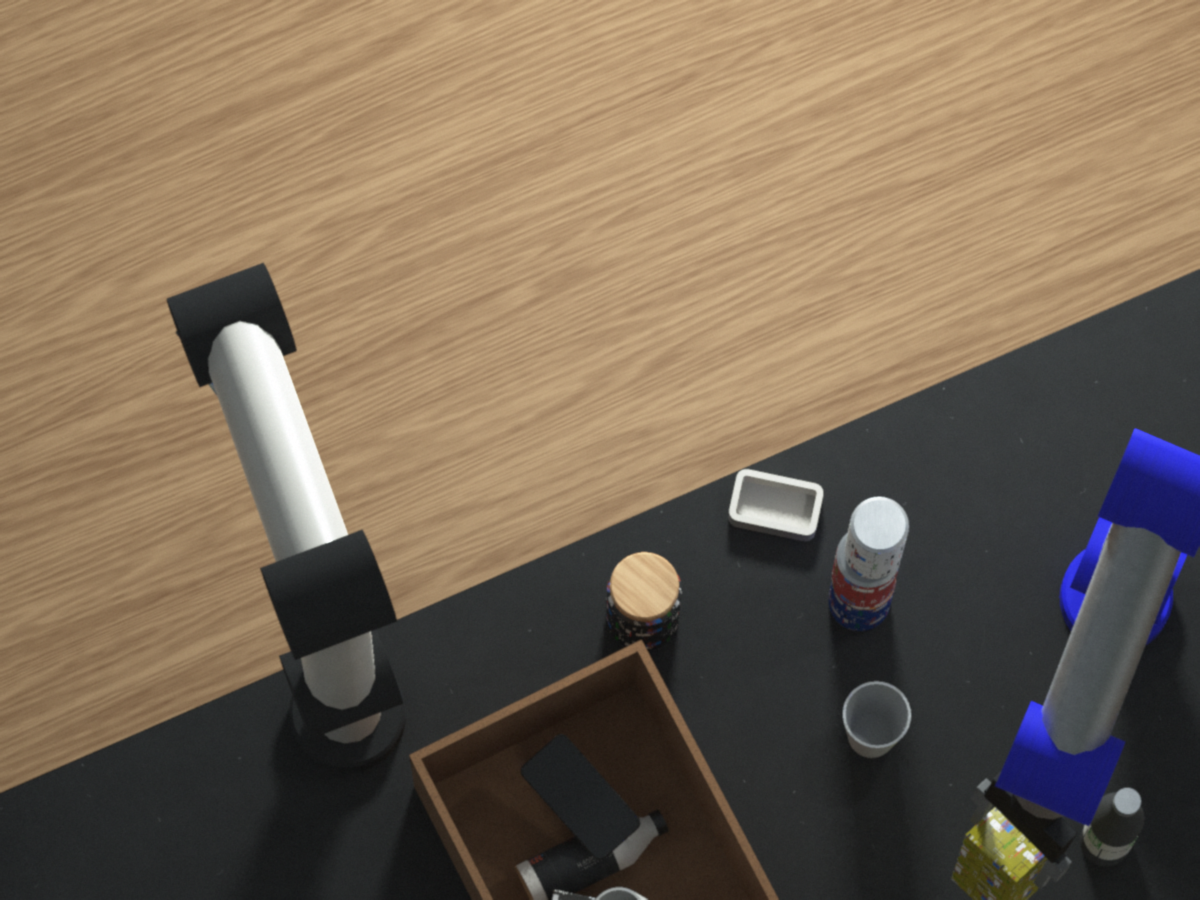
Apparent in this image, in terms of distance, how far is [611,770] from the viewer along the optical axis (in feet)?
18.07

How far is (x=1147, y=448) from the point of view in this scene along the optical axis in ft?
15.93

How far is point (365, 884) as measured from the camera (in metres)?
5.47

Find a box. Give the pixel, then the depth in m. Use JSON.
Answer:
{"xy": [997, 861], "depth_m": 5.244}

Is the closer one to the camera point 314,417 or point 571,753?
point 571,753

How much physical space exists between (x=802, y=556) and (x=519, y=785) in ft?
1.45

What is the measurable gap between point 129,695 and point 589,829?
4.185 feet

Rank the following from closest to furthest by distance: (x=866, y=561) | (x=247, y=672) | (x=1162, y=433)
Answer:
(x=866, y=561) < (x=1162, y=433) < (x=247, y=672)

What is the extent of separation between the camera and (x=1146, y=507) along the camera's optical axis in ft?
15.89

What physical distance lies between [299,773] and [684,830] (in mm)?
461

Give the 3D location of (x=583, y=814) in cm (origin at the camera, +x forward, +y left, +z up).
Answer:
(541.0, 1.9, -42.4)

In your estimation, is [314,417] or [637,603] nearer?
[637,603]

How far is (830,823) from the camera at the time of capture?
5494 mm

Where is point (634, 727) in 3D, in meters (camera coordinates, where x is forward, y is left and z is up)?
(5.522, -0.041, -0.330)

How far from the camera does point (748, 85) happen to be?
6765 mm

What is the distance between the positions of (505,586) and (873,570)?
0.50 metres

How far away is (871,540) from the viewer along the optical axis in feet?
17.18

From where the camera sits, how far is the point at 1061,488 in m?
5.61

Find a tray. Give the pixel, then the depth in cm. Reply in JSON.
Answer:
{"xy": [775, 505], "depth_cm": 559.9}
